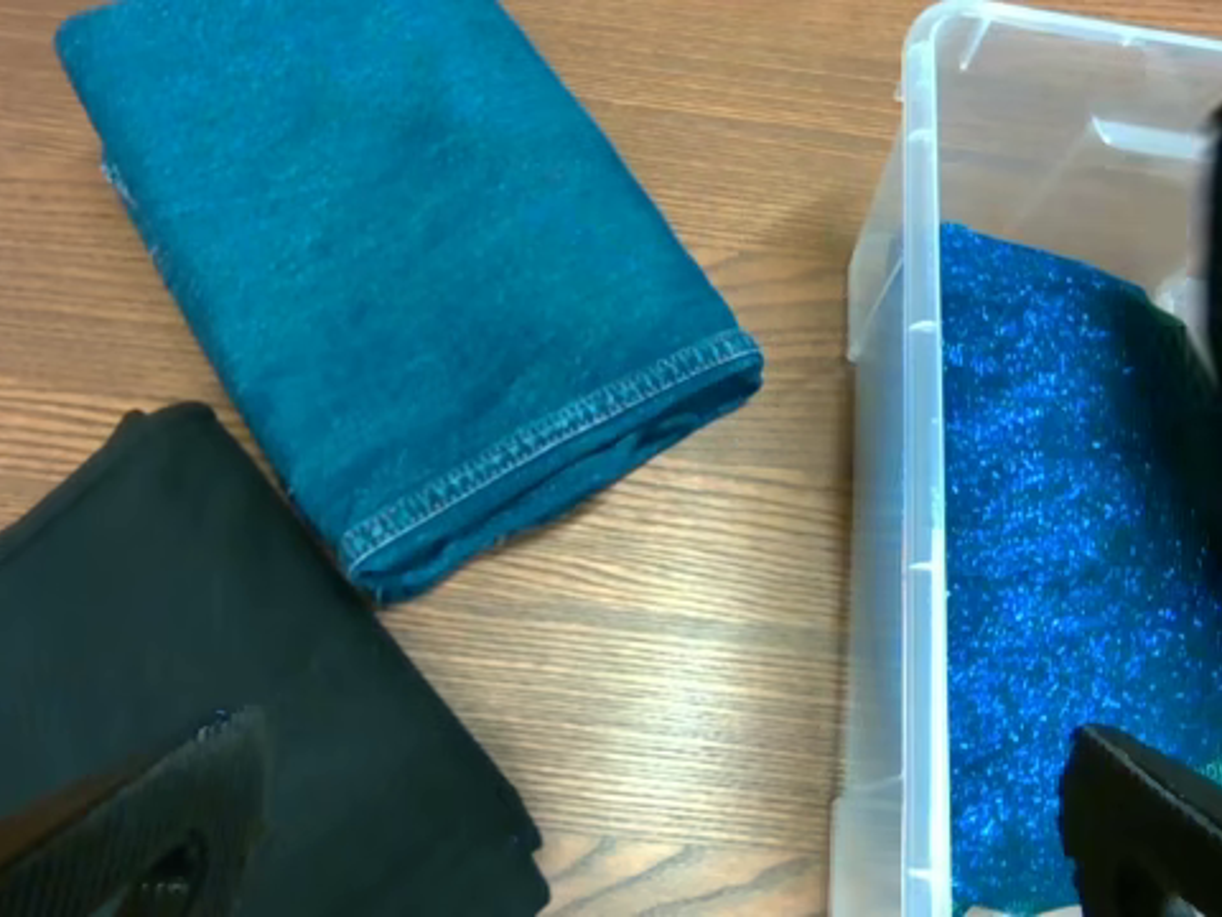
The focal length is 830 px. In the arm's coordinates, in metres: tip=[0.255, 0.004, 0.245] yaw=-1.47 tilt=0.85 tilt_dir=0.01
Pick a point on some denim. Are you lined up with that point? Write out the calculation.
Denim: pixel (462, 319)
Where the gripper would land, going straight down: (588, 784)
Gap right in the picture ~ -0.058 m
Gap up in the picture ~ 0.172 m
Picture right, in the arm's axes = (cos(yaw), sin(yaw)) = (cos(-1.47), sin(-1.47)) = (0.101, -0.995)
Picture up, in the arm's axes = (-sin(yaw), cos(yaw)) = (0.995, 0.101)
Move = gap right * picture right + gap up * picture up = -0.058 * (0.101, -0.995) + 0.172 * (0.995, 0.101) = (0.165, 0.075) m
Target = tip + move = (0.255, 0.004) + (0.165, 0.075) = (0.420, 0.079) m
Length of the move = sqrt(0.165**2 + 0.075**2) = 0.181 m
Lined up (within 0.02 m)? 0.181 >= 0.02, so no
